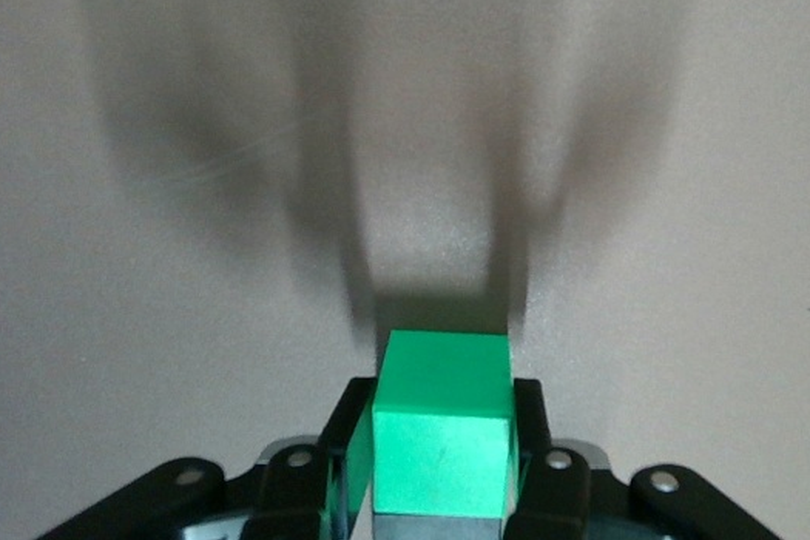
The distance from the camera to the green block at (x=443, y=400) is 143 mm.
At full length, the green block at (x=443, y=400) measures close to 47 mm.
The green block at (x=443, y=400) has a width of 33 mm.
